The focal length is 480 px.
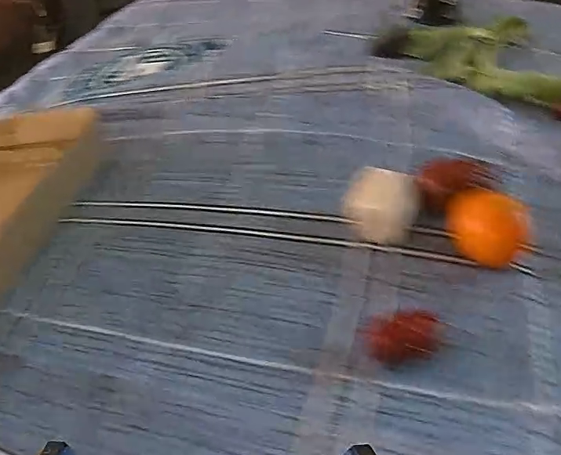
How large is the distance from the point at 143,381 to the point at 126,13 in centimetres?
60.1

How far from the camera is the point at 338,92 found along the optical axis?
1.116ft

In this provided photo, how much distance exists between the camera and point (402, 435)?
15.2 cm

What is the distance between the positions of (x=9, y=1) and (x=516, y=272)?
1.808 m

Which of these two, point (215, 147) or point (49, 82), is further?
point (49, 82)

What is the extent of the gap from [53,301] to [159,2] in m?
0.557

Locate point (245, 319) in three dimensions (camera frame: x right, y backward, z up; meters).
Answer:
(-0.014, -0.198, -0.038)

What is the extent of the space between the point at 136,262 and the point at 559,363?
199 millimetres

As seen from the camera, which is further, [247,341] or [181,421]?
[247,341]

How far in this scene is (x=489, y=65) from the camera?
369 mm

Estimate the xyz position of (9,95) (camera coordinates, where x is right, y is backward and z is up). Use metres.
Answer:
(-0.281, -0.449, 0.156)

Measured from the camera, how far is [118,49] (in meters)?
0.509

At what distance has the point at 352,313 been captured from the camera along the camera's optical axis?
195 millimetres

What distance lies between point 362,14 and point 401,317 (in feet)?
1.418

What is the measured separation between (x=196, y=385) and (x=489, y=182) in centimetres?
16.9

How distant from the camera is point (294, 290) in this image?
0.681 feet

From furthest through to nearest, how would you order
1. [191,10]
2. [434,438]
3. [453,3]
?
[191,10], [453,3], [434,438]

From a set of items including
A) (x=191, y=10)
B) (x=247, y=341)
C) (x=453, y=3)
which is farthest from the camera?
(x=191, y=10)

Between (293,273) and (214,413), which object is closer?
(214,413)

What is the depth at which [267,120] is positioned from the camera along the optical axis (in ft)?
1.051

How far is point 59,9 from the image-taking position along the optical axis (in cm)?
151.9

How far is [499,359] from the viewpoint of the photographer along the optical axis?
6.74 inches

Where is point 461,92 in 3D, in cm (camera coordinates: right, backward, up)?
(12.7, -31.4, 9.8)
